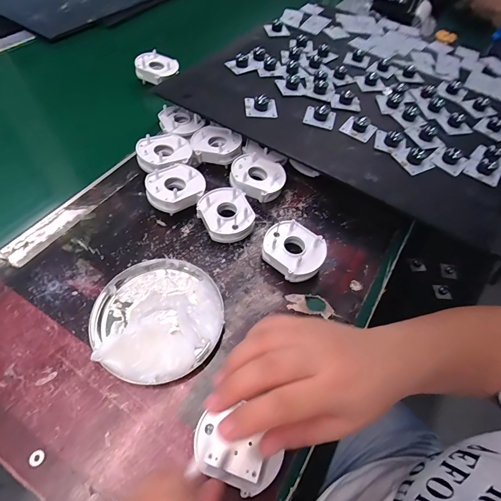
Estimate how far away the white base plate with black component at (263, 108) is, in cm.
45.1
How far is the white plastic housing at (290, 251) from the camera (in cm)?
36.9
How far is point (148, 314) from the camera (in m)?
0.307
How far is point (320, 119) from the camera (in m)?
0.444
